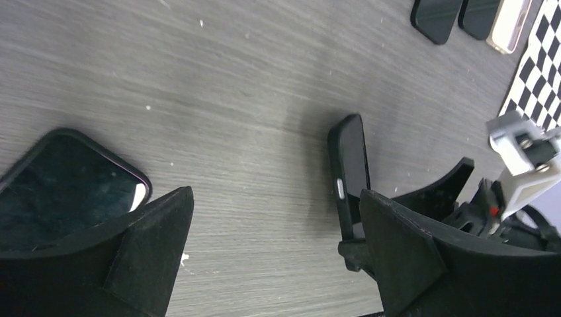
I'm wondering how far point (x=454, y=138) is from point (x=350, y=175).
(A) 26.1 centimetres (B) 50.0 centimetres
A

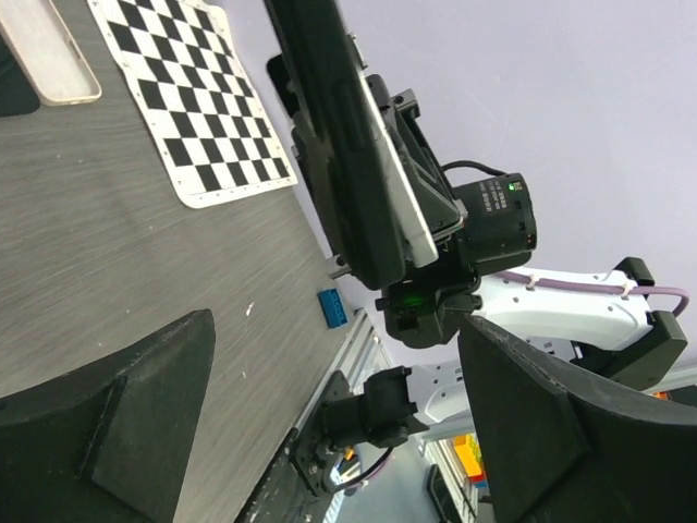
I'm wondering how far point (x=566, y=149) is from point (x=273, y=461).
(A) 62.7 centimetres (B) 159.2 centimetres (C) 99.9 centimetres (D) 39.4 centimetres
A

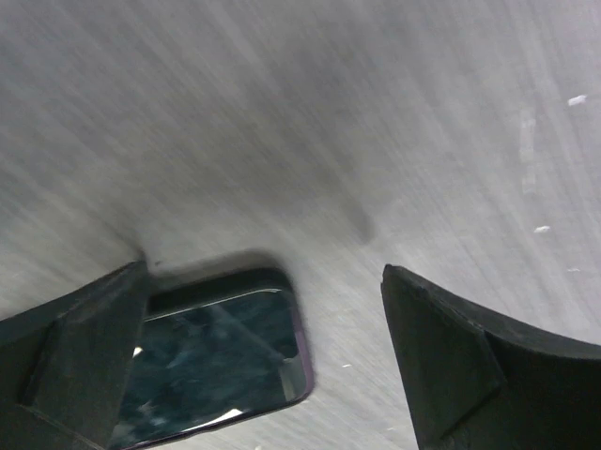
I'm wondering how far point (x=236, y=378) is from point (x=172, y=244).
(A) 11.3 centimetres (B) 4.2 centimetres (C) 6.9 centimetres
C

